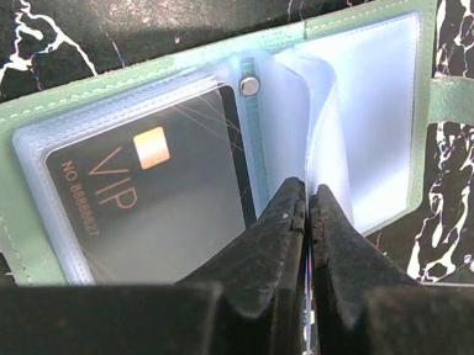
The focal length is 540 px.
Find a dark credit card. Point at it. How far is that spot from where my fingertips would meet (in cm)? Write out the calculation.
Where the fingertips would meet: pixel (306, 188), depth ≈ 14.9 cm
Dark credit card: pixel (152, 178), depth ≈ 16.5 cm
Forward = object depth - fingertip depth = 16.5 - 14.9 = 1.6 cm
Right of the fingertips ≈ -4.8 cm
Down from the fingertips ≈ -0.1 cm
Distance = √(forward² + right² + down²) = √(1.6² + (-4.8)² + (-0.1)²) = 5.1 cm
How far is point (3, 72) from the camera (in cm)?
13.1
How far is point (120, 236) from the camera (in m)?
0.166
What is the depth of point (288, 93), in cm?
16.9
